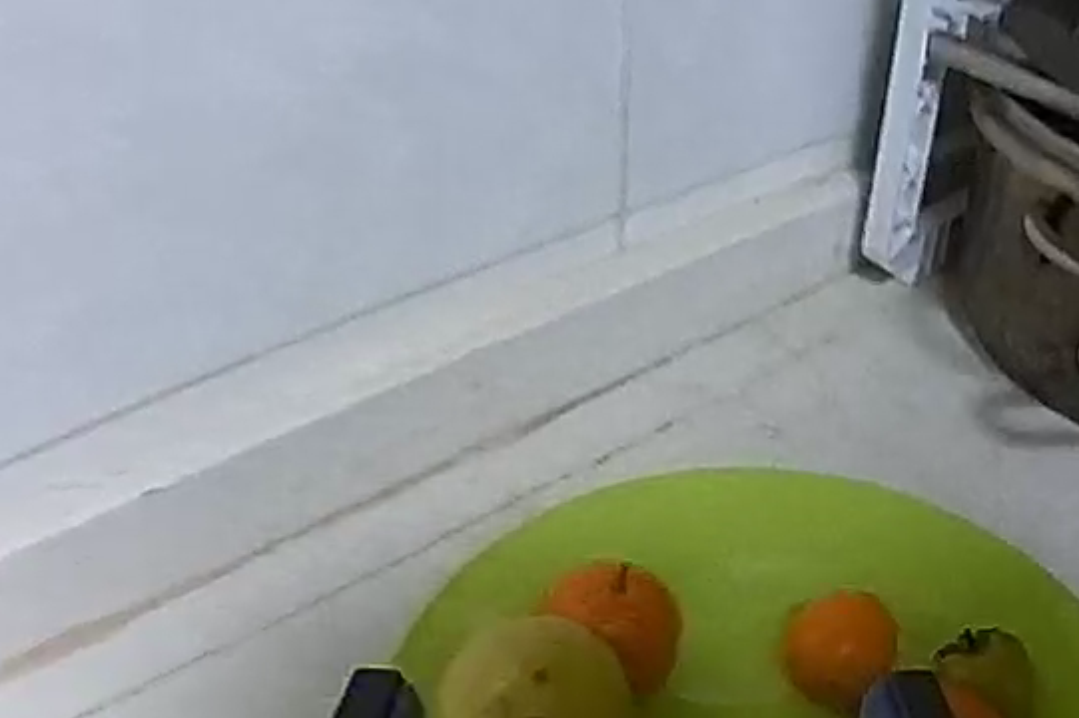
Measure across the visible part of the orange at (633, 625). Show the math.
True size ≈ 3.9 cm
Edge pixels: (570, 570), (675, 662)
Apparent size = √((675 − 570)² + (662 − 570)²) = 140 px
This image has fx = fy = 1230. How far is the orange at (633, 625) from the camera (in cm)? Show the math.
Distance = focal length × true size ÷ apparent size = 1230 × 3.9 ÷ 140 = 34.3 cm
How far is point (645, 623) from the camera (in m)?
0.332
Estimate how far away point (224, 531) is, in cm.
37.6
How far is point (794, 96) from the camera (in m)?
0.491
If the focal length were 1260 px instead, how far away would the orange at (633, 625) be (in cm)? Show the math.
Distance = focal length × true size ÷ apparent size = 1260 × 3.9 ÷ 140 = 35.1 cm
